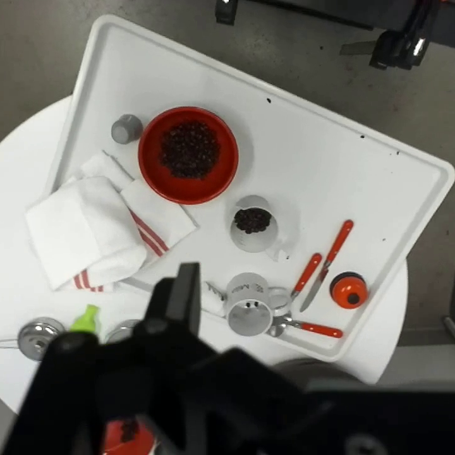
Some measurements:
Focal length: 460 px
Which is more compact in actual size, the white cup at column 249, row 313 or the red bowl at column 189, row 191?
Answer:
The white cup
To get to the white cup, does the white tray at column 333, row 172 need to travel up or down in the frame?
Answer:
Down
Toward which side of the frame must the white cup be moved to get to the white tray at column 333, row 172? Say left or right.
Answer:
Right
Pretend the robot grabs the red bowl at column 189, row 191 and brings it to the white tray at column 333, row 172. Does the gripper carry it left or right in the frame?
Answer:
Right
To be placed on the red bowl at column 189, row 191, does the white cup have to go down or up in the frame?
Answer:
Up
